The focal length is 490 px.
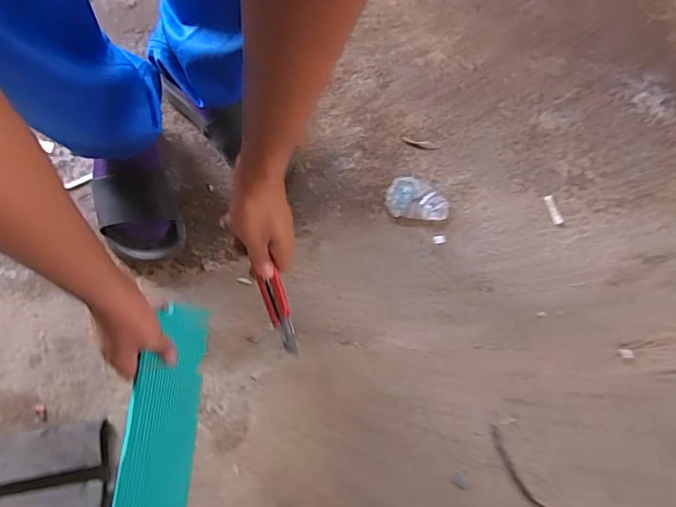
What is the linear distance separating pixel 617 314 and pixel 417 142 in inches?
17.10

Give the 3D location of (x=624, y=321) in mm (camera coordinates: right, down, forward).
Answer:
(460, 112, 778)

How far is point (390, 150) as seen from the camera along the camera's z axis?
85.9 centimetres

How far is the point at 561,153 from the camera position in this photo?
2.912ft

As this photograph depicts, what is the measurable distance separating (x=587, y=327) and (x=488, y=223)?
0.743 feet

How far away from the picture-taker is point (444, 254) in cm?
78.9

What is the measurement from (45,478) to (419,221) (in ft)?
2.12

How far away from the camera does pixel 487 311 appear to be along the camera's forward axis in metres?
0.75

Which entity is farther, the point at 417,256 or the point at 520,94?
the point at 520,94

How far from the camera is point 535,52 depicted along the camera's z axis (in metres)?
0.97

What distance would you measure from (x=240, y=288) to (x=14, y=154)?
1.380 feet

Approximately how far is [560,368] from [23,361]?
0.77 metres

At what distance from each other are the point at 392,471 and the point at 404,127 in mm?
569

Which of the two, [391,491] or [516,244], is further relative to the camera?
[516,244]

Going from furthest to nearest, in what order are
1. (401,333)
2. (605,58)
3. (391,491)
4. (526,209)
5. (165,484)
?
(605,58) > (526,209) > (401,333) > (391,491) > (165,484)

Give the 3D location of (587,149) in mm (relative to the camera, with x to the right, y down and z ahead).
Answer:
(439, -180, 884)

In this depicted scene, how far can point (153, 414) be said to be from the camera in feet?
1.79

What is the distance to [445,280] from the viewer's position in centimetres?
76.6

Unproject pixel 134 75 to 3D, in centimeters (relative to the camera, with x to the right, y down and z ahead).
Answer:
(-25.9, -22.3, 63.8)

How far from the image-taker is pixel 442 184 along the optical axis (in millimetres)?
841

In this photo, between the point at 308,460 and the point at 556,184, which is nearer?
the point at 308,460

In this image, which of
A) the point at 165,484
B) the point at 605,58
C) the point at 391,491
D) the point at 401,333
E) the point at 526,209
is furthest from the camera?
the point at 605,58

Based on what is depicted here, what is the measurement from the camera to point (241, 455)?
2.110 ft
